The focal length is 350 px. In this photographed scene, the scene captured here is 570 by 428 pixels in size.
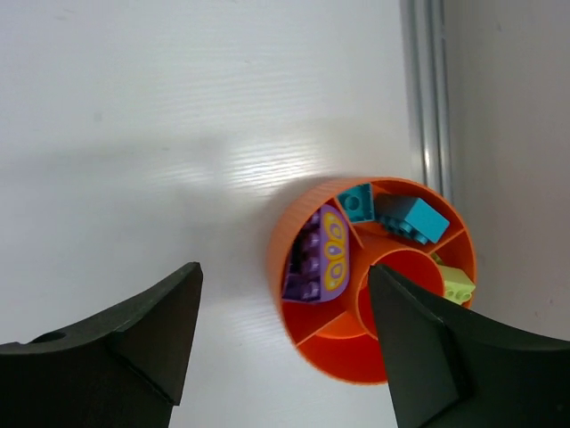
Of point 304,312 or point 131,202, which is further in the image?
point 131,202

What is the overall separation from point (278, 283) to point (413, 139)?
0.20 m

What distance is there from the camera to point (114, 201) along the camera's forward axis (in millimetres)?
286

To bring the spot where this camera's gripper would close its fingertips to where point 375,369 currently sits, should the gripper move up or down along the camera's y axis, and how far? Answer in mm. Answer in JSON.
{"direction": "down", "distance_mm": 96}

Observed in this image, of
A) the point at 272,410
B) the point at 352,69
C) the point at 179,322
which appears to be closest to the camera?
the point at 179,322

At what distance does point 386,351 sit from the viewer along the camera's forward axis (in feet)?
0.40

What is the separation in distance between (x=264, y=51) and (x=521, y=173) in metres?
0.25

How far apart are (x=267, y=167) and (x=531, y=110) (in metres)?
0.22

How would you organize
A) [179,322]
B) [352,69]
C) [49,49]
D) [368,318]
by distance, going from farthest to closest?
[352,69]
[49,49]
[368,318]
[179,322]

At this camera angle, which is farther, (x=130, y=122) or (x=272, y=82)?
(x=272, y=82)

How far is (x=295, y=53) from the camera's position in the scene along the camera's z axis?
303 mm

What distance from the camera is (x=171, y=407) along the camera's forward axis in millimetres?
109

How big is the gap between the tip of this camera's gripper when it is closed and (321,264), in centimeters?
7.8

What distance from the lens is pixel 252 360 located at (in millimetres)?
329

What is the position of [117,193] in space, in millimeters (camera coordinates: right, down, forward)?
(-143, -21, 285)

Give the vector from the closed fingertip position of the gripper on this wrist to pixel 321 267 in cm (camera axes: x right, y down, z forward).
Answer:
(2.2, 1.0, 7.4)

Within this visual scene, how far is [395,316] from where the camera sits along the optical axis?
0.369 feet

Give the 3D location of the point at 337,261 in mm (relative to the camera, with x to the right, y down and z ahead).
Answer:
(29, 28, 226)

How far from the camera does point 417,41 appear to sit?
0.33 metres

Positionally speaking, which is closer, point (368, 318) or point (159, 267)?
point (368, 318)

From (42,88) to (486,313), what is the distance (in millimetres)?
457

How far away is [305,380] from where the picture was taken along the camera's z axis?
34.3 centimetres

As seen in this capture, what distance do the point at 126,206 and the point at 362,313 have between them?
0.674ft

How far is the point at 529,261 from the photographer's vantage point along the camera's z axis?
30.8 cm

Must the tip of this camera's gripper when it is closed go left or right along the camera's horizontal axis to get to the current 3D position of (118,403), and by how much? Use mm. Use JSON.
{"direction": "left", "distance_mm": 35}

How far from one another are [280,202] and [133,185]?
124 mm

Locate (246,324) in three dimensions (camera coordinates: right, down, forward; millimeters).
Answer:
(-42, 97, 323)
